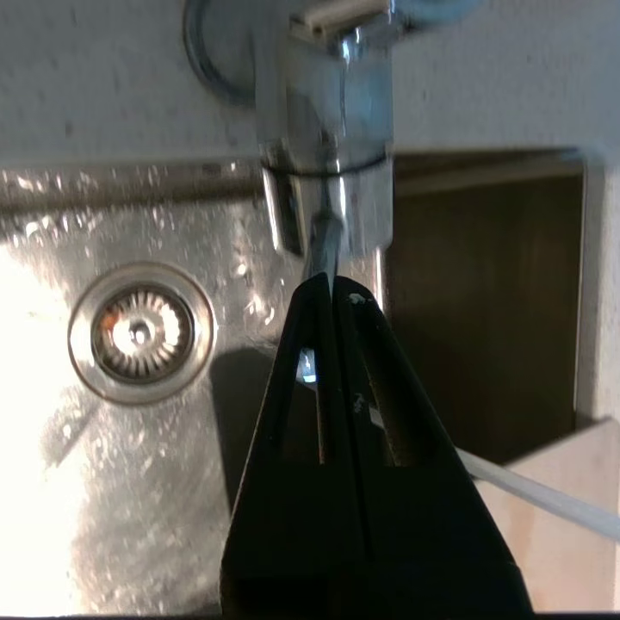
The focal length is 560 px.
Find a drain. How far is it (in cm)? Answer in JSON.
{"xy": [142, 319], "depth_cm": 46.0}
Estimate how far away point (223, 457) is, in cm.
51.3
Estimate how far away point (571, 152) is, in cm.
36.2
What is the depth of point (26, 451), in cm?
44.3
